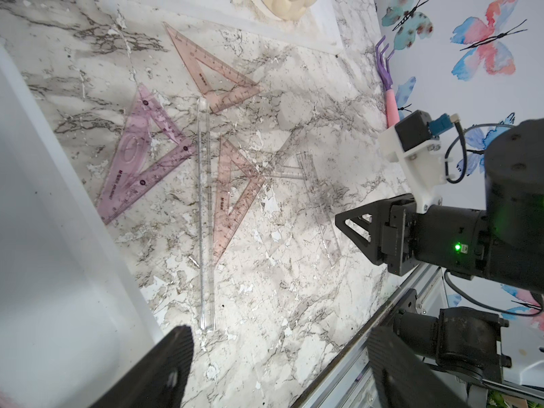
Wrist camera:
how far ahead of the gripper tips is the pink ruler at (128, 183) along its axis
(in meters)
Roughly 0.115 m ahead of the tips.
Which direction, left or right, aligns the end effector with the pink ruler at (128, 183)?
For the pink ruler at (128, 183), it's left.
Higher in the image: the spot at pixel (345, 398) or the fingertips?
In the image, the fingertips appear higher than the spot at pixel (345, 398).
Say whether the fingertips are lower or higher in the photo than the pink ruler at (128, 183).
In the photo, the fingertips appear lower than the pink ruler at (128, 183).
